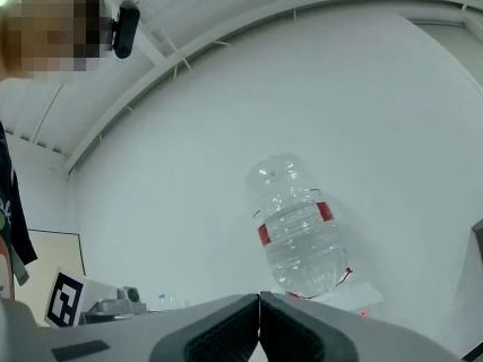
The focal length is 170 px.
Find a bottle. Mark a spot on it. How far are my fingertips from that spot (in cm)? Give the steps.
Where the fingertips would meet: pixel (249, 286), depth ~ 10.7 cm
Bottle: pixel (300, 239), depth ~ 45.0 cm
Forward = object depth - fingertip depth = 45.0 - 10.7 = 34.3 cm
Right of the fingertips ~ 11.5 cm
Down from the fingertips ~ 3.5 cm
Straight-line distance = sqrt(forward**2 + right**2 + down**2) = sqrt(34.3**2 + 11.5**2 + 3.5**2) = 36.3 cm
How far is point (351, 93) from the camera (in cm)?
75.8
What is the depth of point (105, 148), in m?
1.38
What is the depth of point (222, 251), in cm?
79.1
